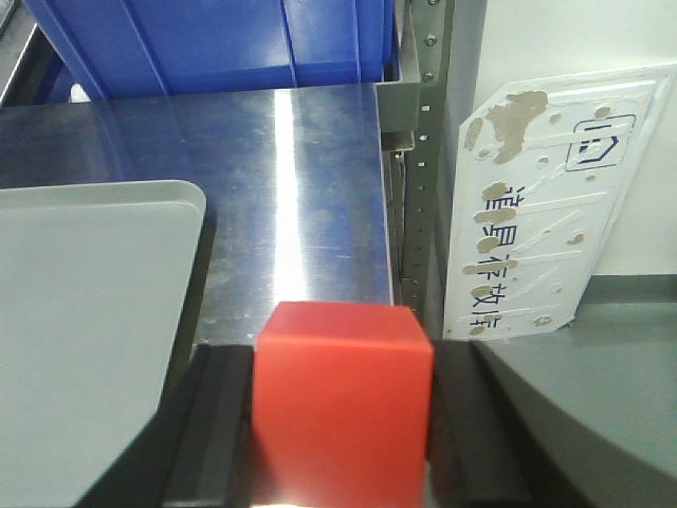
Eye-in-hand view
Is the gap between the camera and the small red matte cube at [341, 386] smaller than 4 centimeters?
No.
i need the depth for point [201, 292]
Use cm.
36.3 centimeters.
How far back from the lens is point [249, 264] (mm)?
378 millimeters.
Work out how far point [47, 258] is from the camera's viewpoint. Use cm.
38.9 centimeters.
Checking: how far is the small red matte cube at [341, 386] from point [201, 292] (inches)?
11.3 inches.
